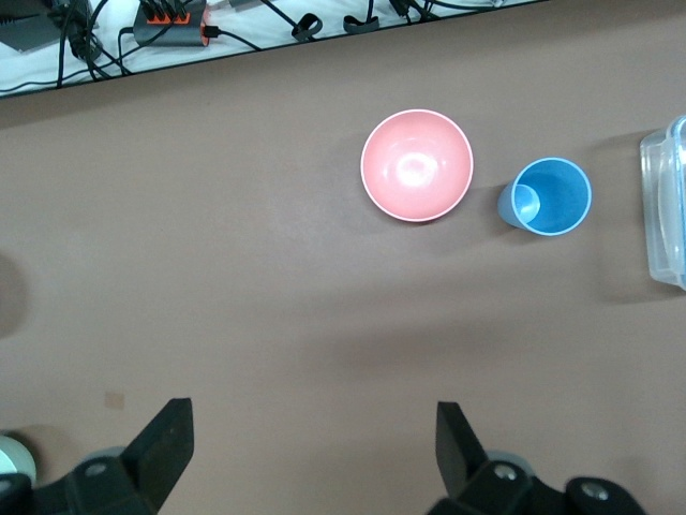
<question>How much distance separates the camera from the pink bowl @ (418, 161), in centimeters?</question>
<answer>54.3 cm</answer>
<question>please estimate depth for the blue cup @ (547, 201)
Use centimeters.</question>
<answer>52.4 cm</answer>
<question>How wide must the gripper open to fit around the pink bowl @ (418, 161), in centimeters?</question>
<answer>13.4 cm</answer>
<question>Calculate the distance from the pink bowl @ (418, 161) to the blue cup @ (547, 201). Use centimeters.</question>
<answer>17.1 cm</answer>
